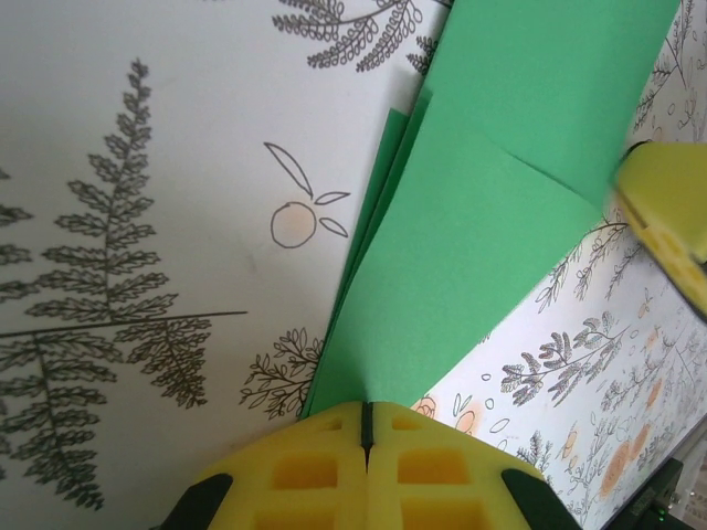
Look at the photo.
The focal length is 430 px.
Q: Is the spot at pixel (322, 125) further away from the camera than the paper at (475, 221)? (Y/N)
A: N
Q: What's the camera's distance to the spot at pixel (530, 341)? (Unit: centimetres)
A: About 14.0cm
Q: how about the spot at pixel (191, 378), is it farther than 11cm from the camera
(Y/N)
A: N
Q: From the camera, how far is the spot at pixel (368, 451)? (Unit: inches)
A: About 2.7in
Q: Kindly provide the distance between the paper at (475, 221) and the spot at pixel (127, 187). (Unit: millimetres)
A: About 73mm
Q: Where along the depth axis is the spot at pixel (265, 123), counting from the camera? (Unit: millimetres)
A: About 63mm
